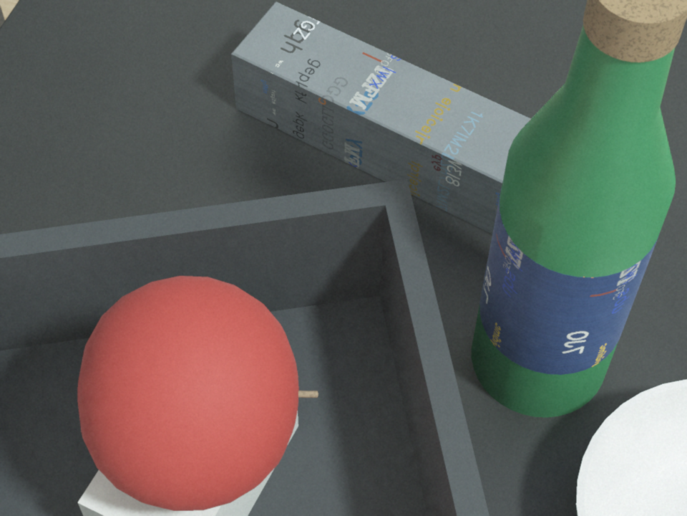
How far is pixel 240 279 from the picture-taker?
56.7 cm

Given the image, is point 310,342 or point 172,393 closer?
point 172,393

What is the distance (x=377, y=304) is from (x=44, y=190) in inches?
6.73

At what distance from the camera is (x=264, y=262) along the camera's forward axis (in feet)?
1.835

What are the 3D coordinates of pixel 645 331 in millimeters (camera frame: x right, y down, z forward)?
(135, 33, 594)

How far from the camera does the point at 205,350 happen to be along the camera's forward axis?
43.9cm

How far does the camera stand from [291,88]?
61.9 cm

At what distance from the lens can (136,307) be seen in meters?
0.452

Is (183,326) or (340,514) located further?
(340,514)

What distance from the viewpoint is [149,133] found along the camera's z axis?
2.137ft

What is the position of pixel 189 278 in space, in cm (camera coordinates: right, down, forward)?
(-5.5, 0.7, 46.9)

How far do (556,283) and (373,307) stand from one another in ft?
0.435

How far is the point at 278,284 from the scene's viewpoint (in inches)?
22.68

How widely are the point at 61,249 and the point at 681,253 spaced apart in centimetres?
28.4

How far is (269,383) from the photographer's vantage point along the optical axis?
448mm

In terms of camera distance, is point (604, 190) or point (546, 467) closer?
point (604, 190)

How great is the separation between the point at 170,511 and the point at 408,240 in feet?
0.461
